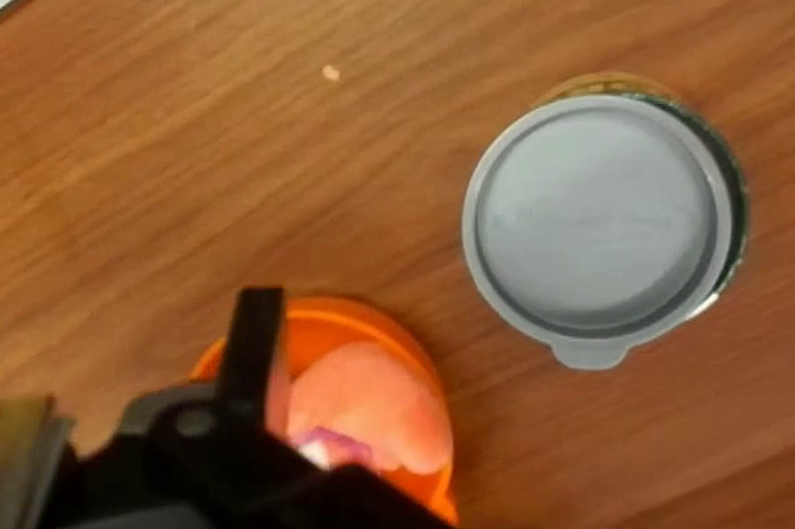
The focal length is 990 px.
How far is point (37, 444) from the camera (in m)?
0.108
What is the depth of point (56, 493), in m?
0.105
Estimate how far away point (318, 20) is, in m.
0.314
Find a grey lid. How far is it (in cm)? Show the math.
Position in the image: (596, 210)
Edges: (484, 295), (710, 150)
Apparent size = sqrt((710 - 484)^2 + (295 - 150)^2) = 269 px
Physical size ≈ 6.7 cm
Distance from the camera = focal length * physical size / apparent size = 990 * 6.7 / 269 = 24.7 cm
